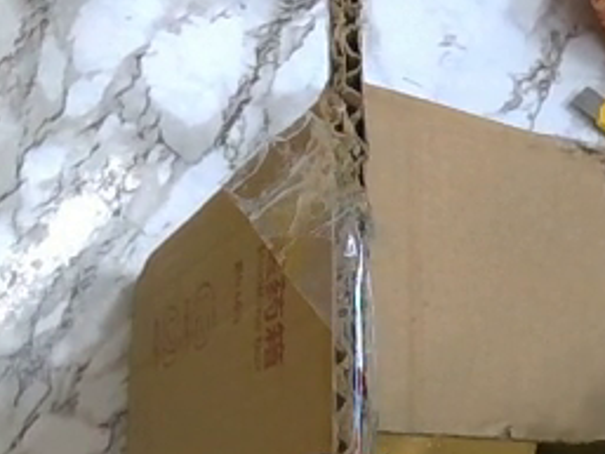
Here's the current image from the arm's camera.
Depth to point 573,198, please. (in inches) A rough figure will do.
10 inches
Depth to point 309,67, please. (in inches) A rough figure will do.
19 inches
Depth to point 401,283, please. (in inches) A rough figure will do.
9 inches
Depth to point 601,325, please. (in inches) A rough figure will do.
10 inches
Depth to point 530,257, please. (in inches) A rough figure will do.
10 inches
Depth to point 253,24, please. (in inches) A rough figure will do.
19 inches
